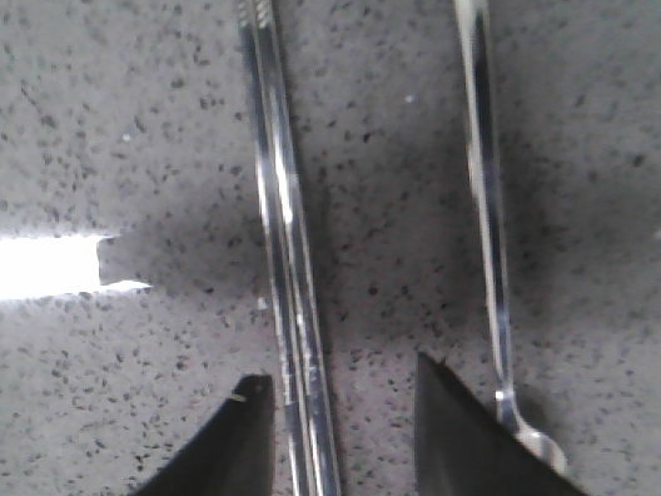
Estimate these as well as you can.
Prompt: Find the distance between the surface at (343, 343) and the camera. (in inches)
Response: 6.7

Prompt: Could you estimate how far the surface at (247, 201) is from the camera? (in inches)
Response: 6.2

Prompt: In terms of distance from the camera, does the surface at (482, 367) exceed the surface at (183, 85)? (Y/N)
Response: Y

Prompt: What's the distance from my viewpoint to the surface at (609, 178)? (in inches)
Response: 6.6

